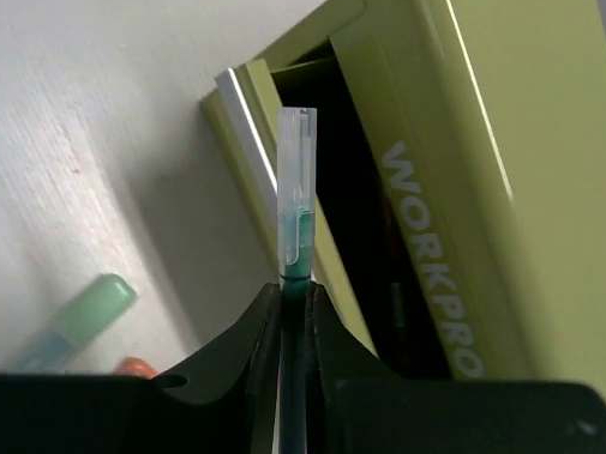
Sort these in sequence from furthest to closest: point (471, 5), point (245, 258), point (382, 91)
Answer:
point (245, 258) > point (382, 91) > point (471, 5)

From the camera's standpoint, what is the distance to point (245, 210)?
0.354 metres

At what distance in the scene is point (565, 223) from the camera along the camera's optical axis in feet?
0.713

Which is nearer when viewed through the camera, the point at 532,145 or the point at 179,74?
the point at 532,145

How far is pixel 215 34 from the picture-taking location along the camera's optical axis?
0.352 meters

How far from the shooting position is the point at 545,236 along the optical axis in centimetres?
20.7

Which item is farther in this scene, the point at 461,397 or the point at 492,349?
the point at 492,349

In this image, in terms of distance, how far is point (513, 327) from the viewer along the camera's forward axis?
8.25 inches

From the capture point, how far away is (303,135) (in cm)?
13.1

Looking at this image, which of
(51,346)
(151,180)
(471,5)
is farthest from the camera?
(151,180)

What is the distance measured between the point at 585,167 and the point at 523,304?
83 millimetres

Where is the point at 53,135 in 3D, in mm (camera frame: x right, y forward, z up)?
(-150, 287, 55)

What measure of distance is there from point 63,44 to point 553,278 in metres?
0.307

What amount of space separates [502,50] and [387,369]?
17.1 cm

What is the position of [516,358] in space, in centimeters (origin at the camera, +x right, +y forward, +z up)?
(10.0, 21.4, -6.2)

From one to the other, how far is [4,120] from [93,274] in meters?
0.102

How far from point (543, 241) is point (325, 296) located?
0.125 meters

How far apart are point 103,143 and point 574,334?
288 mm

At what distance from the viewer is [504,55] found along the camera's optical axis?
0.201m

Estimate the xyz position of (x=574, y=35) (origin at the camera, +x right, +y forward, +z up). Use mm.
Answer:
(138, 237, 98)

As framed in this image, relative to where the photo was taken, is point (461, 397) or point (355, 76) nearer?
point (461, 397)

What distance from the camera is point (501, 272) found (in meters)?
0.203

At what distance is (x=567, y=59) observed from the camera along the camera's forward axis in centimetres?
23.0
